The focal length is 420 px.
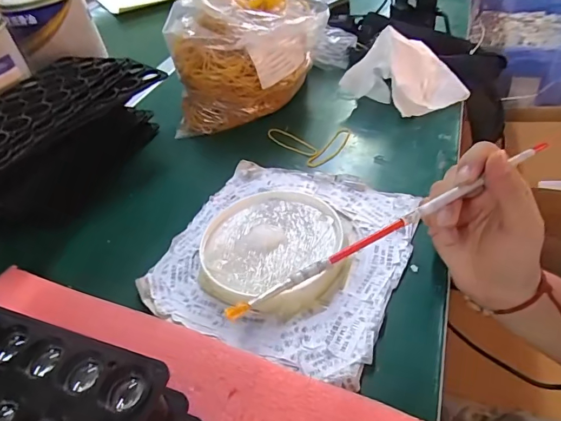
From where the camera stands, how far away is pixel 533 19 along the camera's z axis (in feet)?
4.698

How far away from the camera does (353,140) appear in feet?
1.561

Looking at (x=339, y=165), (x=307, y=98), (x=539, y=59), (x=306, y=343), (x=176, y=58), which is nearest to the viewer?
(x=306, y=343)

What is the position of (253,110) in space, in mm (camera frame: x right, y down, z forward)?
(-33, -121, 509)

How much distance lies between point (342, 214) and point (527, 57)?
3.669 feet

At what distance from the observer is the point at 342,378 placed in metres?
0.269

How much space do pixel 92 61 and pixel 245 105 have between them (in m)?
0.184

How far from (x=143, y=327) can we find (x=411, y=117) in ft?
1.182

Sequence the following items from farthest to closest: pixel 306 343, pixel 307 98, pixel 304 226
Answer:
pixel 307 98 > pixel 304 226 > pixel 306 343

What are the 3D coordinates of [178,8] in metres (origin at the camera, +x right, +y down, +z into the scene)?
(-0.121, -0.238, 0.498)

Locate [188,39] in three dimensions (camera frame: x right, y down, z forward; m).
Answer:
(-0.102, -0.189, 0.466)

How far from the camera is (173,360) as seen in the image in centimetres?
28.9

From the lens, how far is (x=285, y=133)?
504mm

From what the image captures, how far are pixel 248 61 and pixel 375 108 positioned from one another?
166mm

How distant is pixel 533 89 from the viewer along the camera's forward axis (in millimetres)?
1269

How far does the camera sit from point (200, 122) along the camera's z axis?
1.720 feet

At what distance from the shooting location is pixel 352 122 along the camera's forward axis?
1.679ft

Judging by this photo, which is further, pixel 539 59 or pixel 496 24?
pixel 496 24

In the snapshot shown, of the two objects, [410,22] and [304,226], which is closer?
[304,226]

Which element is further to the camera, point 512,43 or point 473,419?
point 512,43

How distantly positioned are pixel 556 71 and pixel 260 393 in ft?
4.242

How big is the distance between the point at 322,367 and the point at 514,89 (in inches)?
50.94

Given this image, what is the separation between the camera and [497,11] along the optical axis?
1.545m
